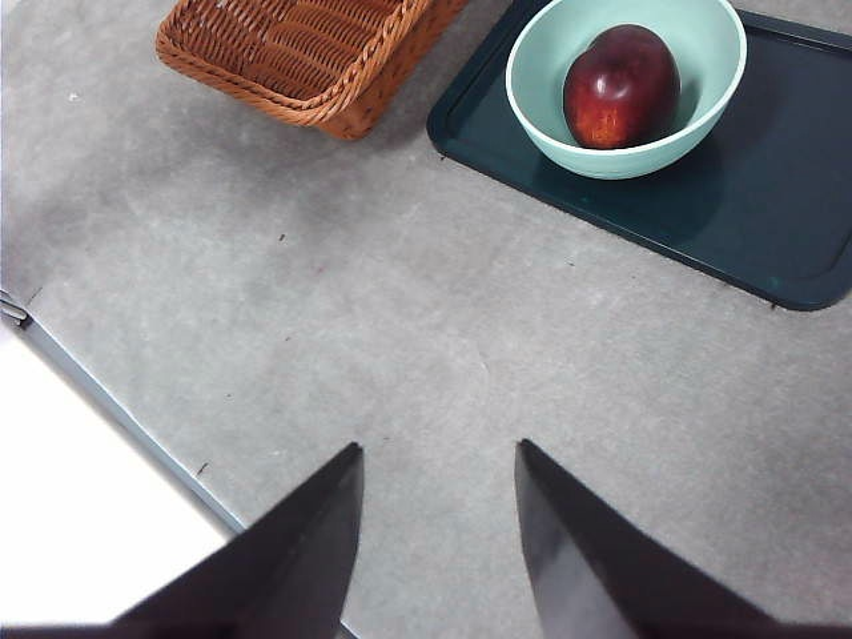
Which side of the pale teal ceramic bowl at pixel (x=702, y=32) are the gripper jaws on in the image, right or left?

left

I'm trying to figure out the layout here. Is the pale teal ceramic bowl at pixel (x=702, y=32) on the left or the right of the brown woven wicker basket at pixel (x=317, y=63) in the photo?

right

